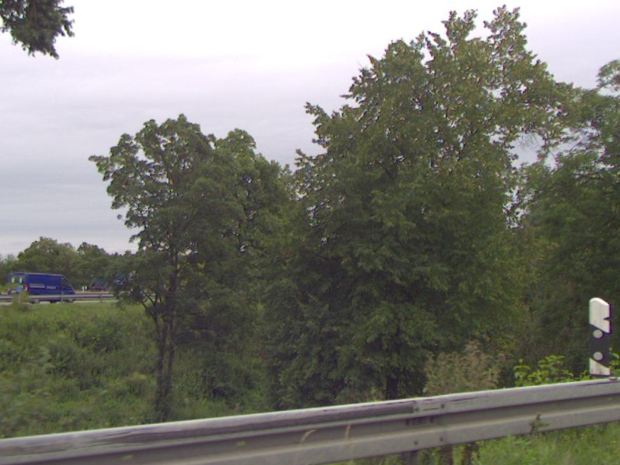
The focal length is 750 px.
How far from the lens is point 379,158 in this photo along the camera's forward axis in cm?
2178

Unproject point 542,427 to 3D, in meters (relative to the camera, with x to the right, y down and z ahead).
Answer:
(1.88, 1.55, 6.49)

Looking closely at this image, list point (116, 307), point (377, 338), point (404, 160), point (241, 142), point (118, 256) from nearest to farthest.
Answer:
point (377, 338) < point (404, 160) < point (118, 256) < point (241, 142) < point (116, 307)

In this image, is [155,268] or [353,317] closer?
[353,317]

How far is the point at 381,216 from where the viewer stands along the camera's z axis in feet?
67.3

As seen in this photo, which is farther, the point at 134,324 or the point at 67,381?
the point at 134,324

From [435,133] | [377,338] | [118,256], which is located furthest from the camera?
[118,256]

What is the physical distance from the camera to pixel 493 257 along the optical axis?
1991cm

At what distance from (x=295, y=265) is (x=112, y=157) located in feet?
47.4

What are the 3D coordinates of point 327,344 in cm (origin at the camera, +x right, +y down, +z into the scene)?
(43, 298, 2098)

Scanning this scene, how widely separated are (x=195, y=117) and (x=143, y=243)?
22.5 feet

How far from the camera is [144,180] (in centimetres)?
3326

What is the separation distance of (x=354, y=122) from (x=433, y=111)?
2.44 m

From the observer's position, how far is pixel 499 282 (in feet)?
68.0

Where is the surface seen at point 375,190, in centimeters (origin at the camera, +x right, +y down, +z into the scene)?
(159, -102, 1969)

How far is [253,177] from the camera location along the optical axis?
4394 centimetres

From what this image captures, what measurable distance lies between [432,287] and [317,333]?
3.37 m

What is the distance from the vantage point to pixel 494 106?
883 inches

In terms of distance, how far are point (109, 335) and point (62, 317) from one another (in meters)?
3.24

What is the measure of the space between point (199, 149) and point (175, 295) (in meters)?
7.08

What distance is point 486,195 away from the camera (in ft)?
75.6

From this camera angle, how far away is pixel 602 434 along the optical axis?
20.0 feet

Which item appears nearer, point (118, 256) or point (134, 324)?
point (118, 256)
